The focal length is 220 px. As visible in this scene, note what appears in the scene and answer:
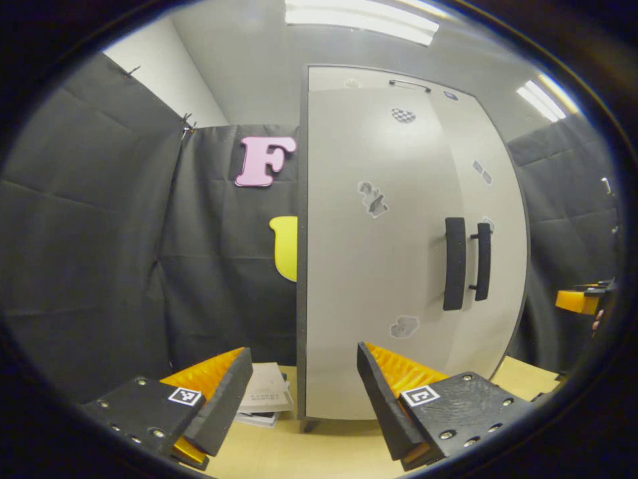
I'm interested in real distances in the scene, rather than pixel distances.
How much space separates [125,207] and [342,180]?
0.783 m

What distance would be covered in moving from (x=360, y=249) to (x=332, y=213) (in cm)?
7.5

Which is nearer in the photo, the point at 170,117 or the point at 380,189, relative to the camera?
the point at 380,189

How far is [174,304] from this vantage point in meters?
0.708

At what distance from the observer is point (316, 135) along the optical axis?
1.122 ft

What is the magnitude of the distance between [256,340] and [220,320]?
0.187 m

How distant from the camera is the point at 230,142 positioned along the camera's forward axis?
0.907 metres

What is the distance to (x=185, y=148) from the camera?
0.841 meters

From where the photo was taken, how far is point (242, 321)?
31.15 inches

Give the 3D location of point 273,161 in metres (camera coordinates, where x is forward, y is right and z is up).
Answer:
(0.936, -0.211, 0.426)

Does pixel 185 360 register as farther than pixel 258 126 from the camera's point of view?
No

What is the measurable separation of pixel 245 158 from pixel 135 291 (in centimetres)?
82.6

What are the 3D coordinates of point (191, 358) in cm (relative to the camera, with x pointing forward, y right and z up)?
(67.7, -55.4, -60.9)

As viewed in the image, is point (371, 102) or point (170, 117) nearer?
point (371, 102)

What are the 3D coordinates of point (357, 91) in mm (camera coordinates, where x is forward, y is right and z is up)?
(364, 98, 379)

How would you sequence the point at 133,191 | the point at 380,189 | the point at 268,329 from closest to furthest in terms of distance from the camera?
the point at 380,189 → the point at 133,191 → the point at 268,329

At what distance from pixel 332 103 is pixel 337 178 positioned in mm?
205

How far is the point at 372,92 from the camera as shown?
1.197 ft

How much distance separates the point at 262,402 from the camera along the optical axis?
1.397 feet

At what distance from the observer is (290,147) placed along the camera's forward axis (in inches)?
38.01

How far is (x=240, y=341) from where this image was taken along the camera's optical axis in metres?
0.774

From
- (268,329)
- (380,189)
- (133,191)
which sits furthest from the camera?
(268,329)

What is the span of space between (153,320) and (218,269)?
38.4cm
